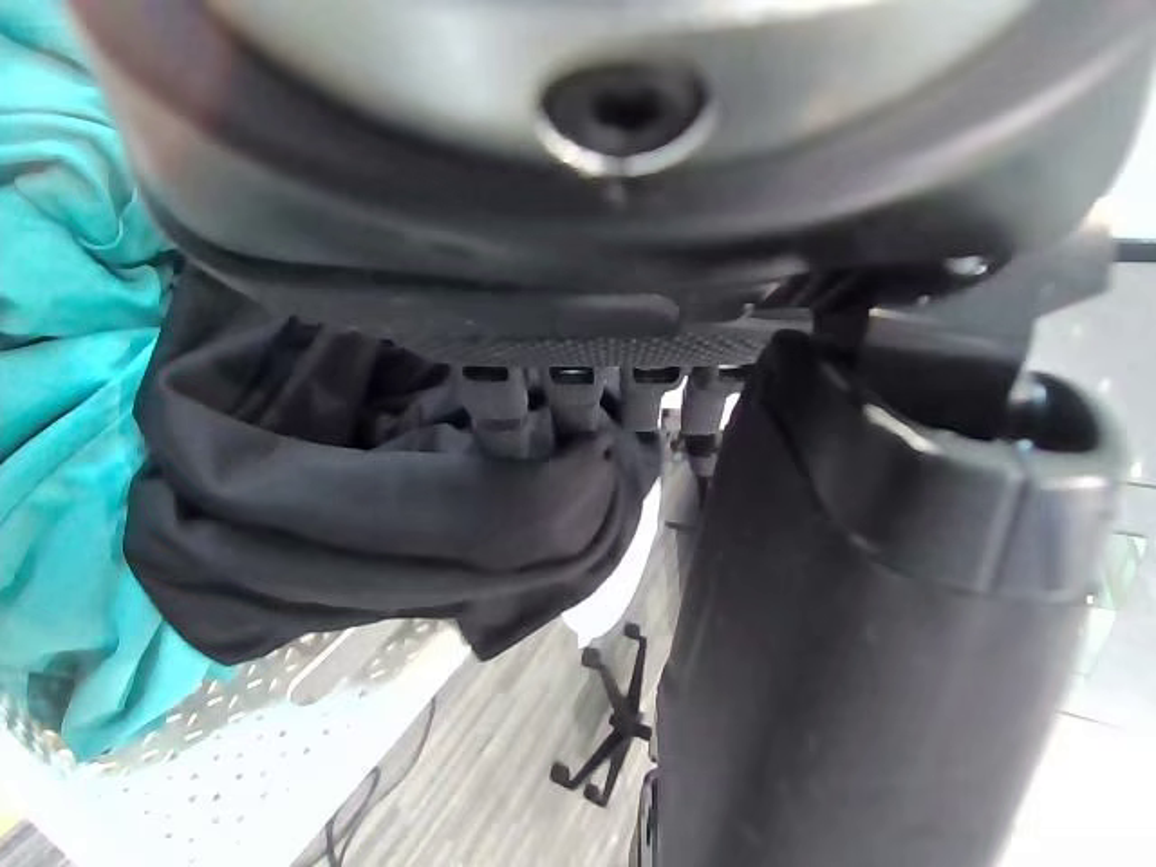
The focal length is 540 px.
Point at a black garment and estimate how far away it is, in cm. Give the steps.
Pixel: (318, 492)
Opposite edges: (148, 446), (588, 594)
Size in pixels = √((588 - 148)² + (594 - 446)²) = 464 px
Actual size ≈ 13.6 cm
Depth = focal length · actual size / size in pixels = 540 · 13.6 / 464 = 15.8 cm
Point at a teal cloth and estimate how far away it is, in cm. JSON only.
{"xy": [91, 654], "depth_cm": 18.3}
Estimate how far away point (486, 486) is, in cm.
14.3
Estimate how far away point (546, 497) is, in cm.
14.5
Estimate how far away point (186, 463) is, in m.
0.149
